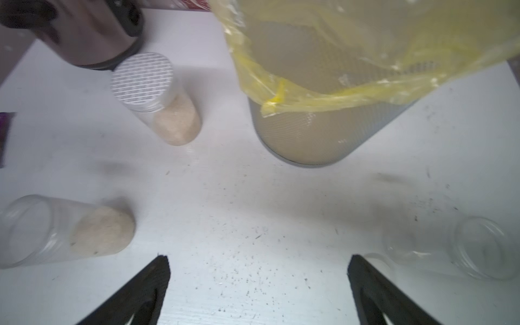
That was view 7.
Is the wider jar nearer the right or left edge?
left
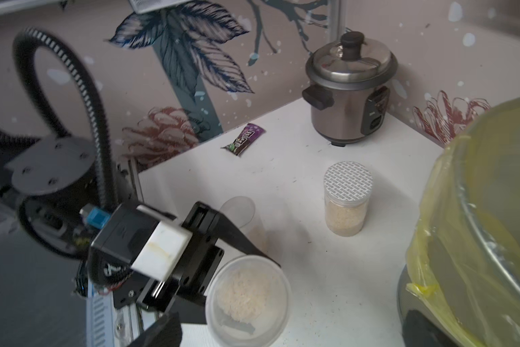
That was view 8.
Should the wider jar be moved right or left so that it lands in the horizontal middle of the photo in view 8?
left
